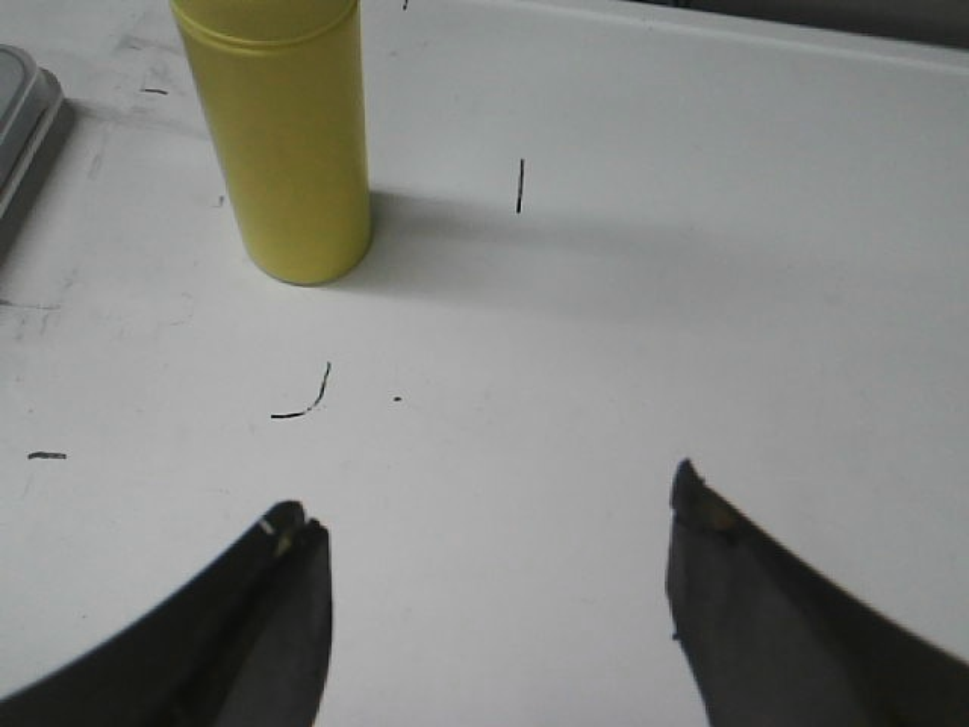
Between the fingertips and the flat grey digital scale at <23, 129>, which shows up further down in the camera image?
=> In the camera image, the fingertips appear further down.
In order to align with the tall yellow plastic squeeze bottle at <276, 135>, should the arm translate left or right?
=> It's left for the tall yellow plastic squeeze bottle at <276, 135>.
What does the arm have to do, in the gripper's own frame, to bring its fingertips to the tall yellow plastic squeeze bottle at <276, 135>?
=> The fingertips will meet the tall yellow plastic squeeze bottle at <276, 135> after a gripper-frame move of 80 mm left, 46 mm up and 189 mm forward.
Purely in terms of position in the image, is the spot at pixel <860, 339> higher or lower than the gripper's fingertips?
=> The spot at pixel <860, 339> is higher in the image.
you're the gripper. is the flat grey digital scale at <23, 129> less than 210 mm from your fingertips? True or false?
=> false
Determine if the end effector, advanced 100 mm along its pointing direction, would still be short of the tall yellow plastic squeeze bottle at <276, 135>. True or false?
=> true
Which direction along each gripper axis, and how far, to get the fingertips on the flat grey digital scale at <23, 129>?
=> The TCP reaches the flat grey digital scale at <23, 129> after a tool-frame translation of 223 mm left, 42 mm up and 273 mm forward.
